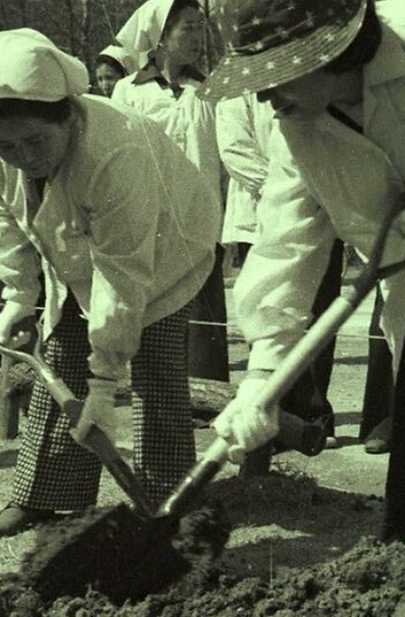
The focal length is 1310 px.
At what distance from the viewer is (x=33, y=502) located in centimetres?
454

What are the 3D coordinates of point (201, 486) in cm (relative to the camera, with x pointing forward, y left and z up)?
(332, 0, -45)

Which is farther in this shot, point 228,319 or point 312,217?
point 228,319

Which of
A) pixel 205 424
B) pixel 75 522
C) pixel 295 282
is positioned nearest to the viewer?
pixel 295 282

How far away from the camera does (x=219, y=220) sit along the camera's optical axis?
4635 millimetres

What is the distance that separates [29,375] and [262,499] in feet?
4.51

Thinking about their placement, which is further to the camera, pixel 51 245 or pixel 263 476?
pixel 263 476

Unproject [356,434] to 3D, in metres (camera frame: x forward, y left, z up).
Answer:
(6.35, -0.74, -0.61)

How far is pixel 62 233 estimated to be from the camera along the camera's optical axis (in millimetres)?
4125

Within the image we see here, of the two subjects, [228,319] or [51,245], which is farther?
[228,319]

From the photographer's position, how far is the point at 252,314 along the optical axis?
3400 millimetres

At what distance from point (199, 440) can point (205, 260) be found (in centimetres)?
182

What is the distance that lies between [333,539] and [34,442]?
3.68ft

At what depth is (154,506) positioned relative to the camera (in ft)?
12.7

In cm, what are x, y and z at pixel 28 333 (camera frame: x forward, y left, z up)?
(443, 59, -9)

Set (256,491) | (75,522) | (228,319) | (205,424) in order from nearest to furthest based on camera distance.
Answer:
1. (75,522)
2. (256,491)
3. (205,424)
4. (228,319)

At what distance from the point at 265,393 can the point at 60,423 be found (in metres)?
1.50

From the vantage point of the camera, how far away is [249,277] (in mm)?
3420

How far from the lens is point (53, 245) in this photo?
4195 mm

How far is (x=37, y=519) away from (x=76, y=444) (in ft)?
1.07

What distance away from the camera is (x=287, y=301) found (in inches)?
133

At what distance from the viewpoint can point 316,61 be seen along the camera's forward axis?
291 cm

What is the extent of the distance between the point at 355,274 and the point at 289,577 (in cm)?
945
